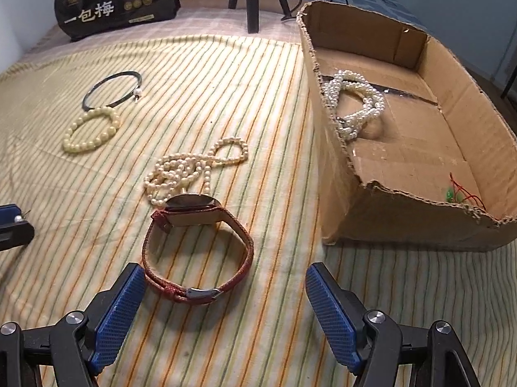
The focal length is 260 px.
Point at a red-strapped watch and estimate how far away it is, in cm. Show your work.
Pixel: (185, 209)
Opposite edges: (152, 284), (233, 215)
Size in pixels = sqrt((233 - 152)^2 + (284 - 215)^2) = 106 px
Real size ≈ 5.6 cm
Depth = focal length * real size / size in pixels = 260 * 5.6 / 106 = 13.7 cm
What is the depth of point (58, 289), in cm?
13.2
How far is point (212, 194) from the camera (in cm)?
16.0
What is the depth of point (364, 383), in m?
0.045
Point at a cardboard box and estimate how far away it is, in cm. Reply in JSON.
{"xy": [429, 137], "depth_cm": 17.0}
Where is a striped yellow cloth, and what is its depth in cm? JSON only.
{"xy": [238, 377], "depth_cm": 10.4}
